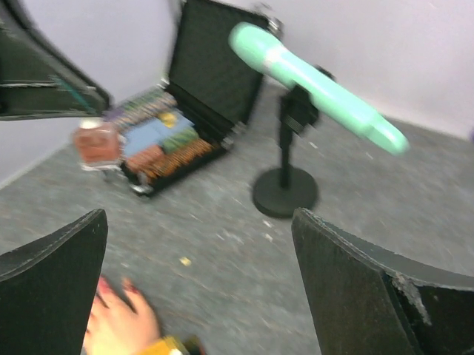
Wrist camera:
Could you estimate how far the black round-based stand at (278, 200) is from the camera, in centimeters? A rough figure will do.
51 cm.
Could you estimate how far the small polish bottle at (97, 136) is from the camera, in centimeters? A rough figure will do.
25 cm.
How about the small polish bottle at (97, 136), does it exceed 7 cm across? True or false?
False.
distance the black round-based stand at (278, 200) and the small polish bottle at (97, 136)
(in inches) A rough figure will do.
13 in.
